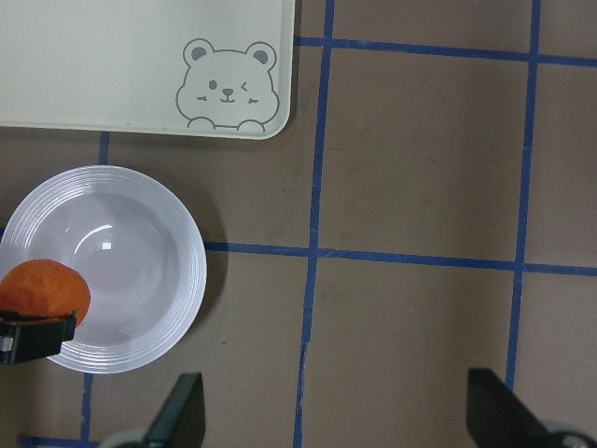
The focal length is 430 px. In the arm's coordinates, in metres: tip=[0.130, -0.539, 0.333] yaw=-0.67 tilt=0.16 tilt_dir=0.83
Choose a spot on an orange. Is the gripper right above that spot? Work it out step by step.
Orange: at (47, 288)
Spot straight below the gripper: (309, 289)
Error right in the image ≈ -0.240 m
Error up in the image ≈ 0.016 m
Image right, in the arm's axes = (cos(yaw), sin(yaw)) = (cos(-0.67), sin(-0.67)) = (0.784, -0.621)
Image up, in the arm's axes = (-sin(yaw), cos(yaw)) = (0.621, 0.784)
Move = error right * image right + error up * image up = -0.240 * (0.784, -0.621) + 0.016 * (0.621, 0.784) = (-0.178, 0.162) m
New position = tip + move = (0.130, -0.539) + (-0.178, 0.162) = (-0.048, -0.377) m
Length of the move = sqrt((-0.178)^2 + 0.162^2) = 0.241 m
Lined up (within 0.02 m)? 0.241 >= 0.02, so no
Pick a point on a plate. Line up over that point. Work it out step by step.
Plate: at (106, 221)
Spot straight below the gripper: (309, 289)
Error right in the image ≈ -0.224 m
Error up in the image ≈ 0.081 m
Image right, in the arm's axes = (cos(yaw), sin(yaw)) = (cos(-0.67), sin(-0.67)) = (0.784, -0.621)
Image up, in the arm's axes = (-sin(yaw), cos(yaw)) = (0.621, 0.784)
Move = error right * image right + error up * image up = -0.224 * (0.784, -0.621) + 0.081 * (0.621, 0.784) = (-0.125, 0.203) m
New position = tip + move = (0.130, -0.539) + (-0.125, 0.203) = (0.005, -0.336) m
Length of the move = sqrt((-0.125)^2 + 0.203^2) = 0.238 m
Already lined up (within 0.02 m)? 0.238 >= 0.02, so no
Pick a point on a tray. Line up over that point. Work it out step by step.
Tray: at (183, 67)
Spot straight below the gripper: (309, 289)
Error right in the image ≈ -0.137 m
Error up in the image ≈ 0.253 m
Image right, in the arm's axes = (cos(yaw), sin(yaw)) = (cos(-0.67), sin(-0.67)) = (0.784, -0.621)
Image up, in the arm's axes = (-sin(yaw), cos(yaw)) = (0.621, 0.784)
Move = error right * image right + error up * image up = -0.137 * (0.784, -0.621) + 0.253 * (0.621, 0.784) = (0.050, 0.283) m
New position = tip + move = (0.130, -0.539) + (0.050, 0.283) = (0.180, -0.256) m
Length of the move = sqrt(0.050^2 + 0.283^2) = 0.287 m
Already lined up (within 0.02 m)? 0.287 >= 0.02, so no
